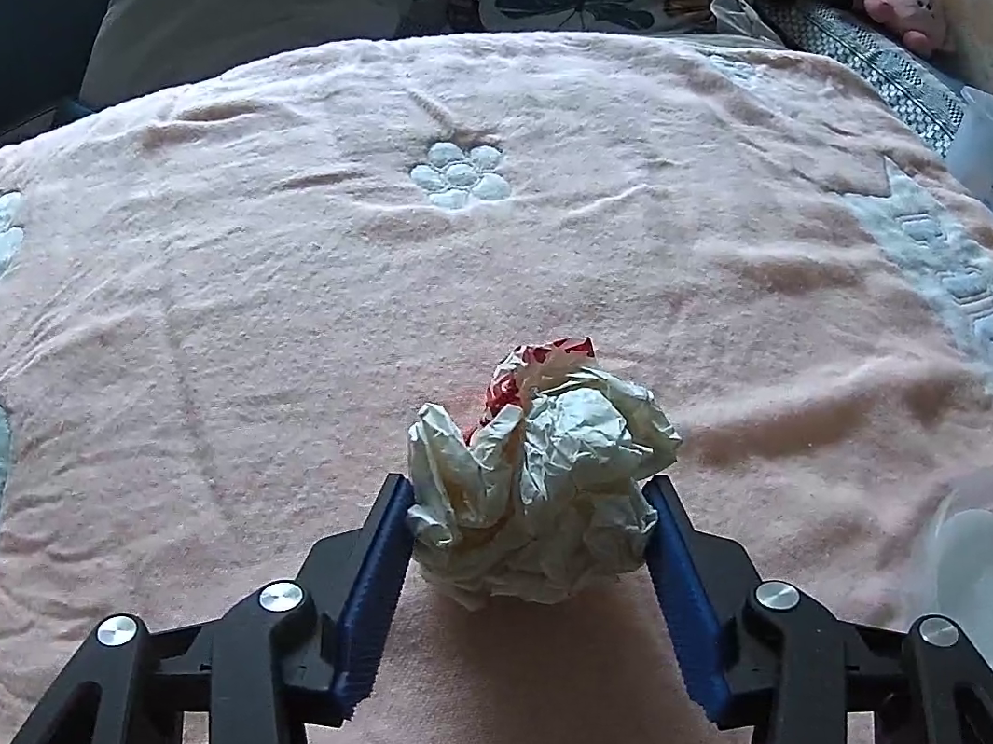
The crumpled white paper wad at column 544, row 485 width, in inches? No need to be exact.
Somewhere near 2 in.
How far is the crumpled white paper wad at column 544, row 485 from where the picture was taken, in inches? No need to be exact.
Close to 4 in.
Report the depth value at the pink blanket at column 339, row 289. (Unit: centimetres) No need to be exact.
I'd say 18 cm.
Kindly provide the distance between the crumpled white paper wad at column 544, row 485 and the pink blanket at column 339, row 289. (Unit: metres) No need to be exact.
About 0.11 m.
